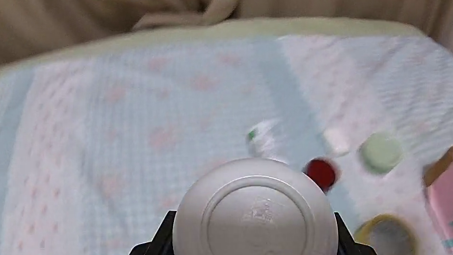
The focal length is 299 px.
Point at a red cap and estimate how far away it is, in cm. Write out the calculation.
Location: (320, 172)
Edge pixels: (310, 160), (334, 184)
Apparent size = √((334 - 310)² + (184 - 160)²) = 34 px
Real size ≈ 5.1 cm
Distance = focal length · real size / apparent size = 299 · 5.1 / 34 = 44.8 cm
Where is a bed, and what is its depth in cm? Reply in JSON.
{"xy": [71, 147], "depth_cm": 44.4}
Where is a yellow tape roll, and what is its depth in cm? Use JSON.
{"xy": [387, 241], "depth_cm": 39.8}
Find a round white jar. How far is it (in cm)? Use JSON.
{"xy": [255, 237], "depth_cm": 9.2}
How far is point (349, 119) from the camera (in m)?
0.541
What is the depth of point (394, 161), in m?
0.467
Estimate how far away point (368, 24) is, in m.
0.771
